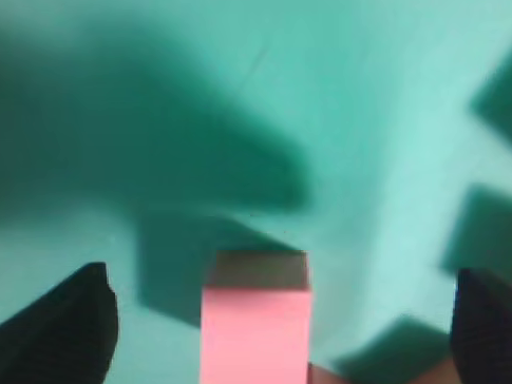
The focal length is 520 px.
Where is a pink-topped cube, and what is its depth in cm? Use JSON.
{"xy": [257, 294], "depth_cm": 14.3}
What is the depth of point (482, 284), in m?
0.105
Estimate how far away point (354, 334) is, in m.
0.178
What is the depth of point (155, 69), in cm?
16.5
